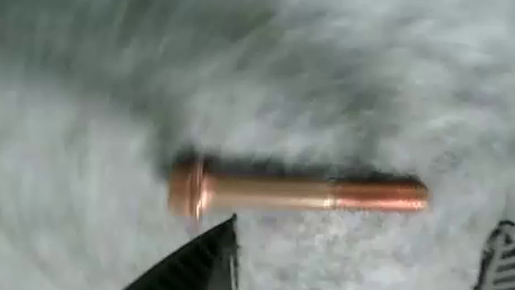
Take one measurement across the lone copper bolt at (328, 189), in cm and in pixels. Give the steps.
Actual size ≈ 7.7 cm
Edges: (170, 189), (426, 189)
Size in pixels = 426 − 170 = 256 px
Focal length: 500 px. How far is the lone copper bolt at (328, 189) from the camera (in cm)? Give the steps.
Depth = focal length × actual size ÷ size in pixels = 500 × 7.7 ÷ 256 = 15.0 cm
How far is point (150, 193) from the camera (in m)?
0.160
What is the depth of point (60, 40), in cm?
14.4
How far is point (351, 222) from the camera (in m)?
0.161
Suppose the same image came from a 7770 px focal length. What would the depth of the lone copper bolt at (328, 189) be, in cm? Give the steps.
Depth = focal length × actual size ÷ size in pixels = 7770 × 7.7 ÷ 256 = 233.7 cm
